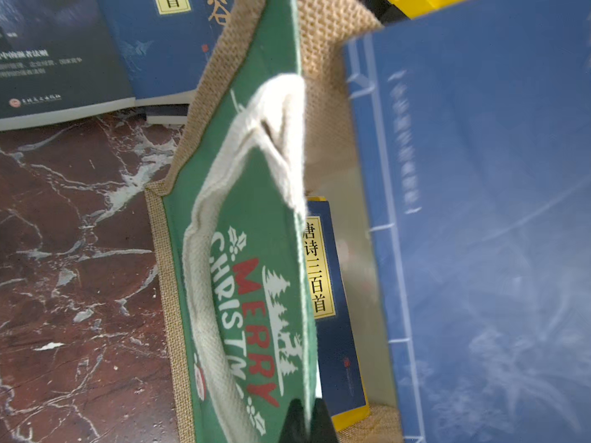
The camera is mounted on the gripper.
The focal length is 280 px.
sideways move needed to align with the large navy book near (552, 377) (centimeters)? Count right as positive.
8.9

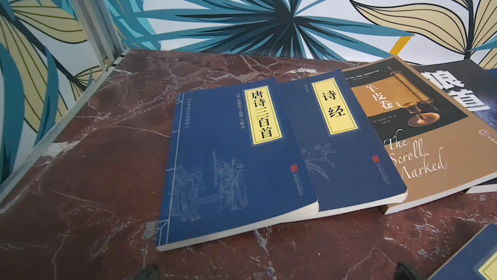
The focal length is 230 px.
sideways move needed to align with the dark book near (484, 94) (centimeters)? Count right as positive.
28.8

